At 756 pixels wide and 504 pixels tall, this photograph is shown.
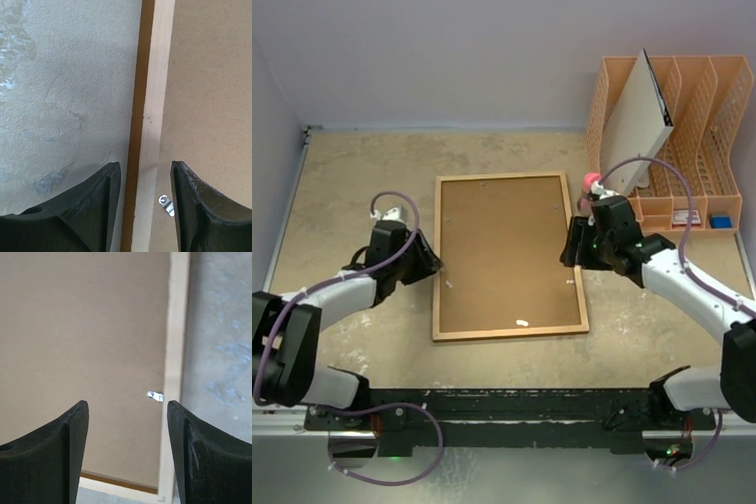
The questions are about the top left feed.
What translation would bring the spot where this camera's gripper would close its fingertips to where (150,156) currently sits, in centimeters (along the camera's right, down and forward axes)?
(0.3, -0.5, 0.9)

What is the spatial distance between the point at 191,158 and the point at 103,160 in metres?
0.071

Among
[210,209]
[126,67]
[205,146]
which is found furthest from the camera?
[205,146]

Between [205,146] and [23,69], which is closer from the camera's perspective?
[23,69]

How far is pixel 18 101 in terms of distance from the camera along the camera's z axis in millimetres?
139

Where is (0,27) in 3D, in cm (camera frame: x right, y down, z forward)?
(-6.6, -5.3, 13.1)

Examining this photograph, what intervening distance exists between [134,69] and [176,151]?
0.070 metres

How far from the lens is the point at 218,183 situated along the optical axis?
194 millimetres

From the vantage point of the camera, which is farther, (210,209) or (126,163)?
(126,163)

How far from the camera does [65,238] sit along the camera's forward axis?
0.063 meters

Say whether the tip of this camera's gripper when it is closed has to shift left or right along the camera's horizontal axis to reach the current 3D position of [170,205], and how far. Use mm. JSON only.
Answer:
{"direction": "right", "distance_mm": 23}

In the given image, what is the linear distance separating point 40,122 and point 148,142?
2.71 inches

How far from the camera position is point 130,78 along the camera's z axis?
0.160 metres

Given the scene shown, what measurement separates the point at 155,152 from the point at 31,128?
3.15 inches

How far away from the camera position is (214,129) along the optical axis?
182mm

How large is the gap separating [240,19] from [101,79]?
127mm

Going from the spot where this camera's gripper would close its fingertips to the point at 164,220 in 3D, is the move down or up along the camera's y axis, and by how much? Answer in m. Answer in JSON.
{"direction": "down", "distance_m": 0.050}

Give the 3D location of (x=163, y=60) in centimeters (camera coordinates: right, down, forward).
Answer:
(2.5, -4.4, 14.9)

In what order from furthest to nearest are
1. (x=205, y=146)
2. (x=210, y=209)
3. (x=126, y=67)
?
(x=205, y=146) > (x=126, y=67) > (x=210, y=209)

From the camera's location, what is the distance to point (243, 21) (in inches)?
6.97

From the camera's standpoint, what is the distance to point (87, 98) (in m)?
0.152

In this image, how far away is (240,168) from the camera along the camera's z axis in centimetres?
20.1

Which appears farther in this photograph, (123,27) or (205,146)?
(205,146)

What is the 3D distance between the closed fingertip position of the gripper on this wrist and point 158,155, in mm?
16

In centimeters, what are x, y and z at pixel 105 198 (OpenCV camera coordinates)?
(-0.9, 3.4, 10.7)

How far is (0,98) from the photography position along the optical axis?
13.6cm
